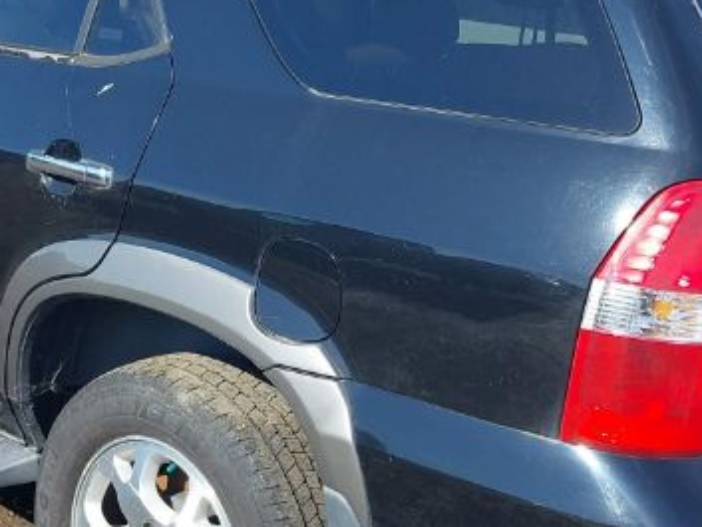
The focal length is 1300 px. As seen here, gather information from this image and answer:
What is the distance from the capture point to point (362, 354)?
84.7 inches

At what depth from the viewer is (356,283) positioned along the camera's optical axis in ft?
7.03

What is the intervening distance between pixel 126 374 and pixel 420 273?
2.39 feet

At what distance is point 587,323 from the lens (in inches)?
77.0

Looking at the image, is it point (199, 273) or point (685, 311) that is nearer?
point (685, 311)

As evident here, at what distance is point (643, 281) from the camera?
194 centimetres

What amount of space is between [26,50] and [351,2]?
817 mm

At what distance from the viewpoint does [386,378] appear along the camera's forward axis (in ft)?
7.00

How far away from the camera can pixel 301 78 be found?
2.31 meters

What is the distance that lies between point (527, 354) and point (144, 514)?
938 mm

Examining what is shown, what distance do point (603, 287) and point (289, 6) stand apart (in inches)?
33.1

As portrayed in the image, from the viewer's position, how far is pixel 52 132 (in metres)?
2.62

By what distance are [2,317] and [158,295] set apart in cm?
53

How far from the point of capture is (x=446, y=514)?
82.6 inches

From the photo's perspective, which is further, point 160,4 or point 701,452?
point 160,4

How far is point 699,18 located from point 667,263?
1.39 ft

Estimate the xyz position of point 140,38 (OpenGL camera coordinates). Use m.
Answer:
(-0.42, 0.45, -2.57)

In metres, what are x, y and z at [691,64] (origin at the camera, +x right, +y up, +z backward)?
(0.53, 0.31, -2.02)

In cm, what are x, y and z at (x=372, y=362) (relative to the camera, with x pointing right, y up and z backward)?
(4, -16, -214)

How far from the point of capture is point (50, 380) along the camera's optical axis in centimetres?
282
